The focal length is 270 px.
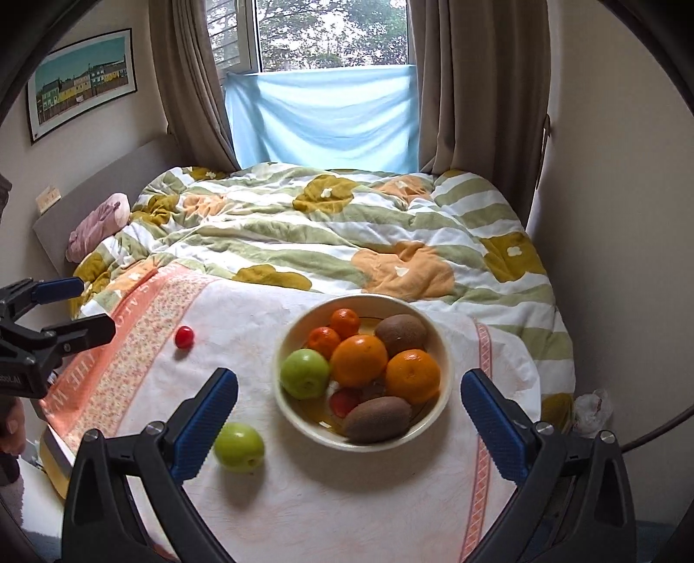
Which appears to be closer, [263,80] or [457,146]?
[457,146]

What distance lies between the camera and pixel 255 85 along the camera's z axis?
1119 millimetres

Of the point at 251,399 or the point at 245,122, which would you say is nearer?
the point at 251,399

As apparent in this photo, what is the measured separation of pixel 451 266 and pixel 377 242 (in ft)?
0.76

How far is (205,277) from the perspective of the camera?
46.6 cm

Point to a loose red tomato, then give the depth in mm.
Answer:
(184, 335), 329 mm

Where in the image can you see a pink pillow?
(96, 227)

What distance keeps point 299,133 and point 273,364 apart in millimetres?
1464

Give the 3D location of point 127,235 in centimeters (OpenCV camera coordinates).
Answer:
(-95.3, -26.1, 83.4)

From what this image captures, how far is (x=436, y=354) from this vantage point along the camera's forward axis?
29.3cm

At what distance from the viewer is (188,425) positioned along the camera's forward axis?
6.7 centimetres

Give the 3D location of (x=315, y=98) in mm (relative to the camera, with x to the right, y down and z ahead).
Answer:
(-177, -1080, 1160)

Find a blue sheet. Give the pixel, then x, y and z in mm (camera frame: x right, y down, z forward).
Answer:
(325, 117), at (-126, -985, 1230)

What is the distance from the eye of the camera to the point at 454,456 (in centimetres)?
22.4

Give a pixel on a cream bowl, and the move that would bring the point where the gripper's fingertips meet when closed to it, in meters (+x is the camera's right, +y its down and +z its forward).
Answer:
(443, 390), offset (0.097, 0.061, 0.121)

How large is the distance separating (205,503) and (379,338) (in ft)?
0.90

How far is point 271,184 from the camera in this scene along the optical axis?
1118 mm

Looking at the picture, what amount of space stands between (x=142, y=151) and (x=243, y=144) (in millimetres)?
672

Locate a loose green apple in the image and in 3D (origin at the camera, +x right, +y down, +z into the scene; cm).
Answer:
(240,447), at (-9.9, 14.0, 20.1)

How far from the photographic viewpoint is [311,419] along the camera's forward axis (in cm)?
25.8

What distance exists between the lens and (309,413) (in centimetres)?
26.4

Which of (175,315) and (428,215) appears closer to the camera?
(175,315)
